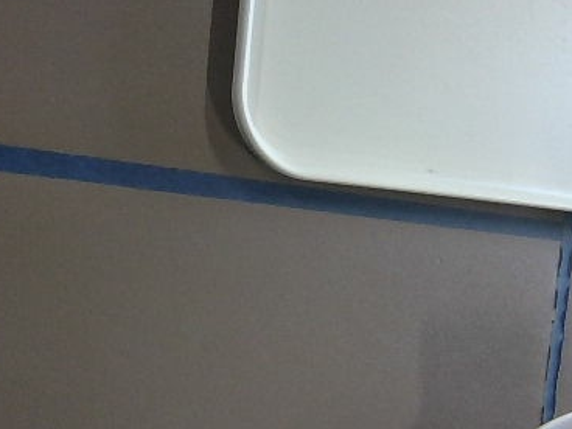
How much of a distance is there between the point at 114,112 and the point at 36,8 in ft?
0.153

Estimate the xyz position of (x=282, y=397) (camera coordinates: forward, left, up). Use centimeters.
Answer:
(31.6, 0.2, -8.0)

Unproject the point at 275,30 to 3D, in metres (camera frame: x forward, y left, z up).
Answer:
(0.309, 0.005, 0.077)

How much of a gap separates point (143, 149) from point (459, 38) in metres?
0.166

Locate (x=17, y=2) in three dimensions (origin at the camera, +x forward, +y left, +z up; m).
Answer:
(0.261, 0.098, 0.077)

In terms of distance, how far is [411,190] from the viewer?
328 mm

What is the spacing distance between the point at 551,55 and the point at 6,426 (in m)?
0.312

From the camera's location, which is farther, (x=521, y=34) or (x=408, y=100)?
(x=521, y=34)

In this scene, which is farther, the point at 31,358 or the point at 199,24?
the point at 199,24

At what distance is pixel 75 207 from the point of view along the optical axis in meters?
0.272

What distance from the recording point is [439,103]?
35.0cm

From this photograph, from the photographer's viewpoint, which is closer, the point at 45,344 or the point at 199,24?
the point at 45,344

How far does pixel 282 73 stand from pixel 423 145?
0.080 meters

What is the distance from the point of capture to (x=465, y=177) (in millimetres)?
358

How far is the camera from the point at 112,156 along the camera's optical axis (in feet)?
0.913

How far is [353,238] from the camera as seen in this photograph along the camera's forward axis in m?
0.331

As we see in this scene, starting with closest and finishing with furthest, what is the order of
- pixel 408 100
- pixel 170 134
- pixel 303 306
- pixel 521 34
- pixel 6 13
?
pixel 6 13 < pixel 170 134 < pixel 303 306 < pixel 408 100 < pixel 521 34

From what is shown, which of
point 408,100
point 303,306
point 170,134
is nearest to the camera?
point 170,134

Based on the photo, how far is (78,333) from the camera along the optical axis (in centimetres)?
27.4

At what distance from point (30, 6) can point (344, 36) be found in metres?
0.134

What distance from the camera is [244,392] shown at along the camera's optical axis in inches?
12.10

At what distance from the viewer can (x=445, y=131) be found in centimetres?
35.3

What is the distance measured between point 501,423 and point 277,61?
8.54 inches
